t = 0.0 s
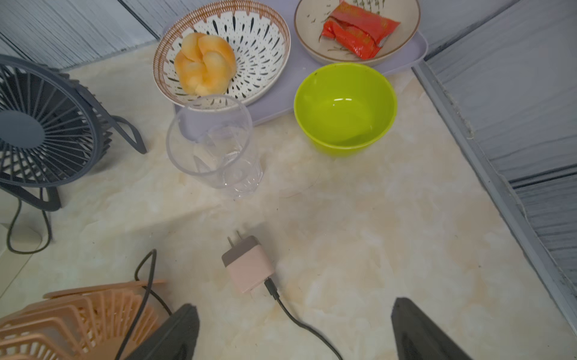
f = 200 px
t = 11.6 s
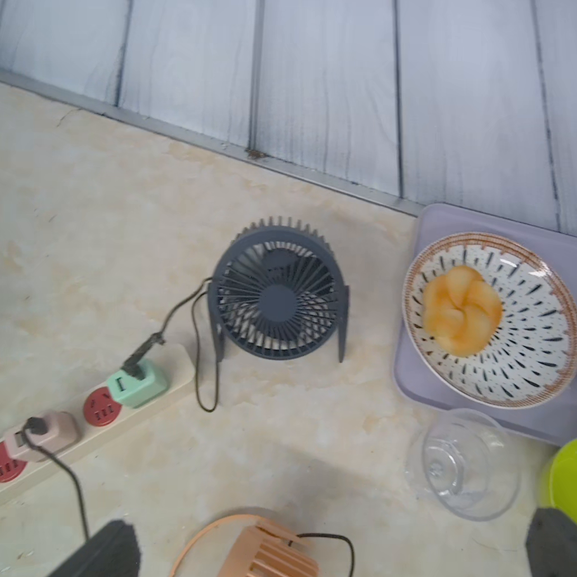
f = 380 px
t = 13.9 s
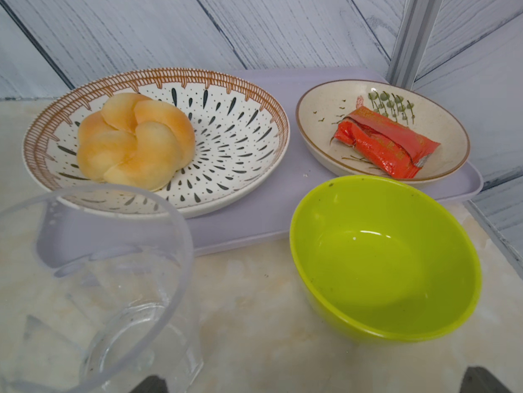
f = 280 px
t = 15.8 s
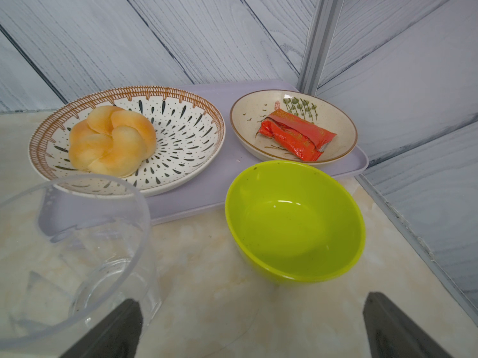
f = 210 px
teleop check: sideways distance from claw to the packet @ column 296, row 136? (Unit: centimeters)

6.8 centimeters right.

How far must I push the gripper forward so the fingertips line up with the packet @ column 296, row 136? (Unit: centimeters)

Roughly 21.6 centimeters.

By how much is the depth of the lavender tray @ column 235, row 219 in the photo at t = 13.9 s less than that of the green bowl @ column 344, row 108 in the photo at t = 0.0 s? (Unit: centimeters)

5.3 centimeters.

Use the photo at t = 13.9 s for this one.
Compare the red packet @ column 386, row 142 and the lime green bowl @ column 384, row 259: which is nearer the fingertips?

The lime green bowl.

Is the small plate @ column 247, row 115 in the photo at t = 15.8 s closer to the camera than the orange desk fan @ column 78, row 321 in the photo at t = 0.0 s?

No.

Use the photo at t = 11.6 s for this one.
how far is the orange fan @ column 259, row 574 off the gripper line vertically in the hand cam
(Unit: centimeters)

16.7 centimeters down.

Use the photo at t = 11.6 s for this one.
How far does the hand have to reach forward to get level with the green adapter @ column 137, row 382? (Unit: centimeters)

Roughly 21.5 centimeters.

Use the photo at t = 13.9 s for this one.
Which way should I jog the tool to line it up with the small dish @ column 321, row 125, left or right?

Right.

